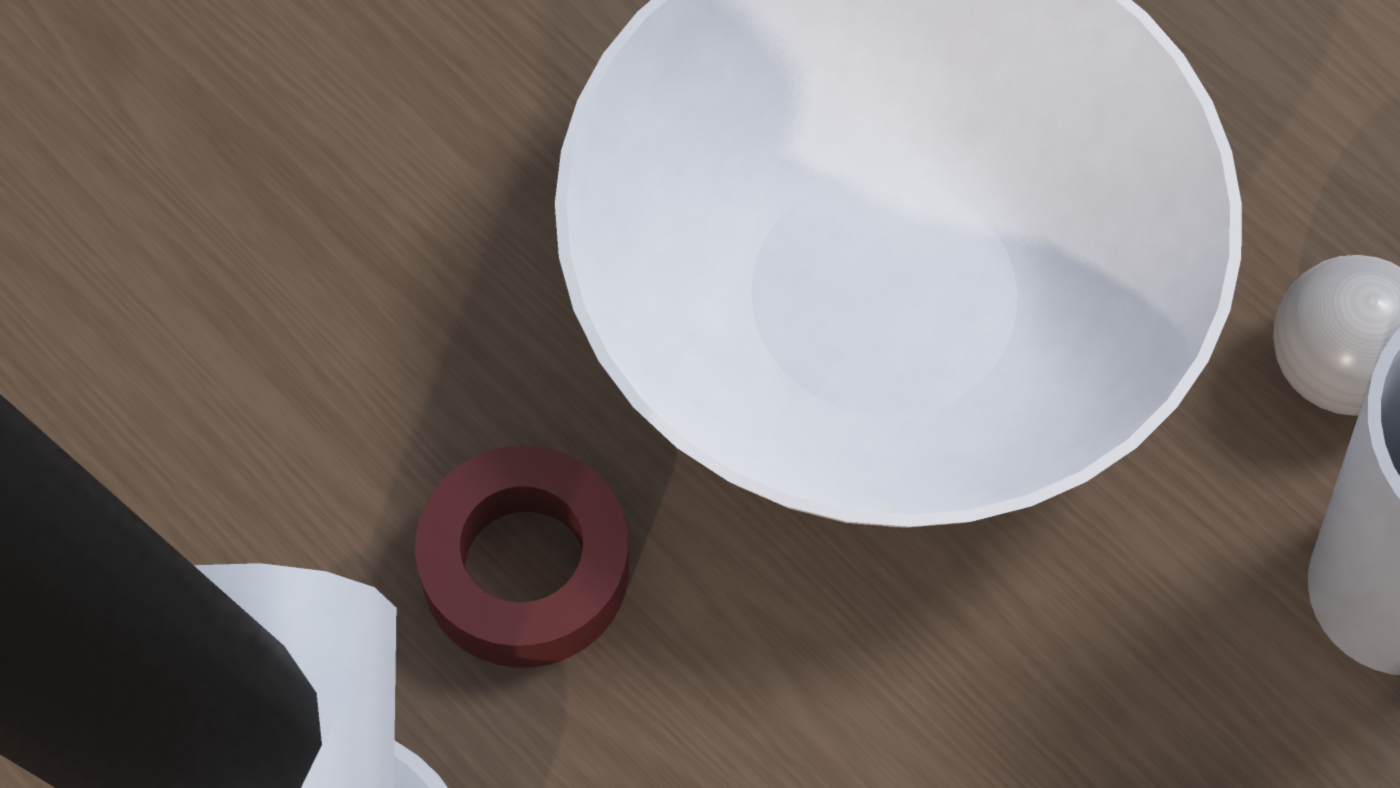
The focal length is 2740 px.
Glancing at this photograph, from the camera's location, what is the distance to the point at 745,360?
744 millimetres

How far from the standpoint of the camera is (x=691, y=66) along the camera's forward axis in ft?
2.445

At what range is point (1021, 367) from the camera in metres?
0.743

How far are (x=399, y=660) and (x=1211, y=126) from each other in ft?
0.833

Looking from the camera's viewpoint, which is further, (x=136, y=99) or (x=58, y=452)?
(x=136, y=99)

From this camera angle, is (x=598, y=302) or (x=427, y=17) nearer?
(x=598, y=302)

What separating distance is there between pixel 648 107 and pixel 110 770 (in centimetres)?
30.9

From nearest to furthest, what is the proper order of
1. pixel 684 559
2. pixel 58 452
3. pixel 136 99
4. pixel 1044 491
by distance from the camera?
pixel 58 452 < pixel 1044 491 < pixel 684 559 < pixel 136 99

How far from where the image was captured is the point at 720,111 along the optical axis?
75.5 cm

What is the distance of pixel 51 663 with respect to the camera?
1.436 feet

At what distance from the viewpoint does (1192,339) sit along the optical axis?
69.8 centimetres

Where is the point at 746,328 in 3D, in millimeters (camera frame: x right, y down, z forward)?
(13, -18, 748)

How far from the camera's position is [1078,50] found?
0.744m

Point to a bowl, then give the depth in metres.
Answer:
[899,243], 0.759 metres

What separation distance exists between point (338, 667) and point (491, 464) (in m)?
0.172

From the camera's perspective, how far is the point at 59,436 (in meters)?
0.740

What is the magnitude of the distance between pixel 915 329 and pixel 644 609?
0.108 m

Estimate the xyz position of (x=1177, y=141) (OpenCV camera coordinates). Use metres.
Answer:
(0.127, -0.067, 0.727)
